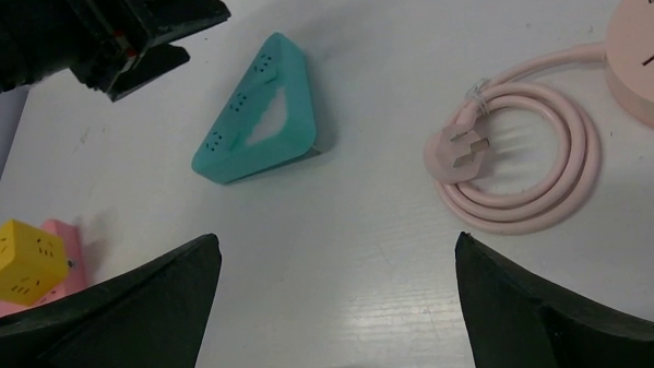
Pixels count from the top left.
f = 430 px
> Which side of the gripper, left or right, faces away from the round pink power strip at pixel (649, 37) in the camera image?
left
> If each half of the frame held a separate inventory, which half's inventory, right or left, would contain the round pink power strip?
right
